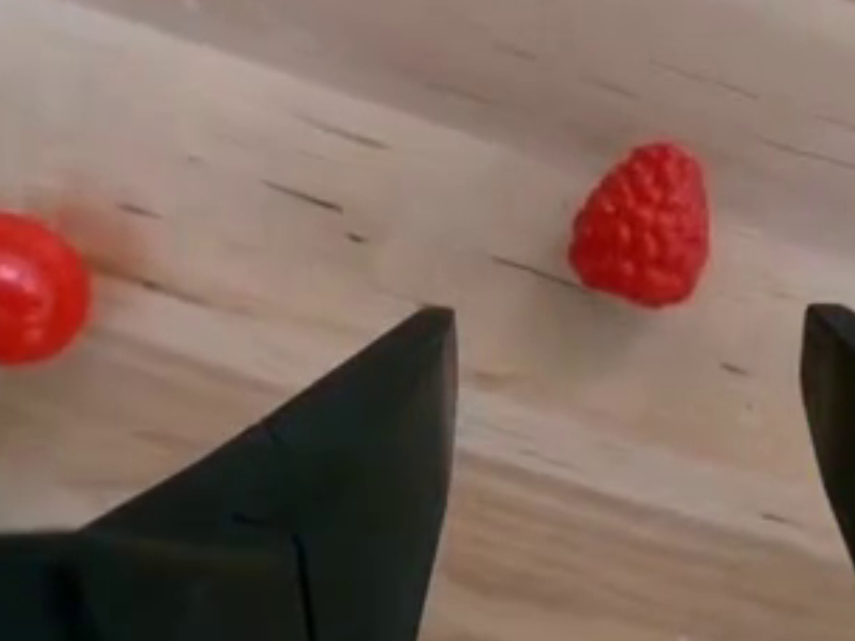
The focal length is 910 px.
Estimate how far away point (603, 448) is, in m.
0.177
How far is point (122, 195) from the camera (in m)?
0.165
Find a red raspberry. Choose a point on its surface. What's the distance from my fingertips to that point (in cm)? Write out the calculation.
Where the fingertips would meet: pixel (643, 343), depth ≈ 10.9 cm
Red raspberry: pixel (639, 245), depth ≈ 14.8 cm
Forward = object depth - fingertip depth = 14.8 - 10.9 = 3.9 cm
Right of the fingertips ≈ 0.3 cm
Down from the fingertips ≈ -0.9 cm
Distance = √(forward² + right² + down²) = √(3.9² + 0.3² + (-0.9)²) = 4.0 cm
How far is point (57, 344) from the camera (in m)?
0.156
